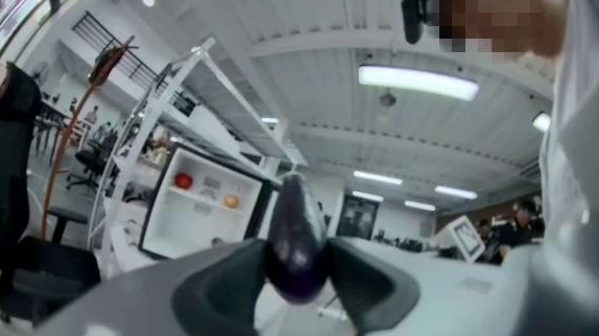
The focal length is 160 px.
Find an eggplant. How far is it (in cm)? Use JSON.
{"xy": [296, 244], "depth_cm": 10.3}
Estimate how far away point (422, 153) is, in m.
2.603
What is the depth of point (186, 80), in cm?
113.7
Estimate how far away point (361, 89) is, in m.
1.940
